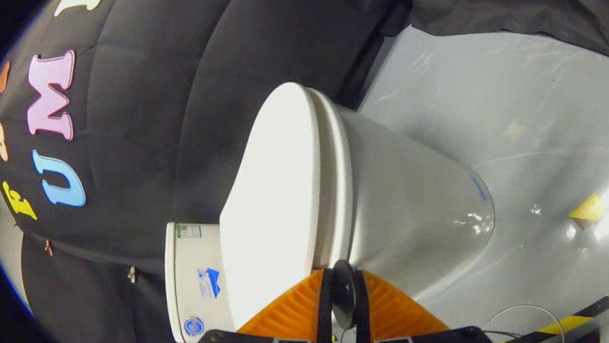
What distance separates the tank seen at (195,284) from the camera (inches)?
17.4
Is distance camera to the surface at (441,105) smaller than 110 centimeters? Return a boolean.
true
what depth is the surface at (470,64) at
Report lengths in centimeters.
44.2
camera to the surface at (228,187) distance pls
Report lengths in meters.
0.922
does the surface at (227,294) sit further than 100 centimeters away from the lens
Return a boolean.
false
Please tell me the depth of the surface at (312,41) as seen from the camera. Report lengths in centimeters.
60.0
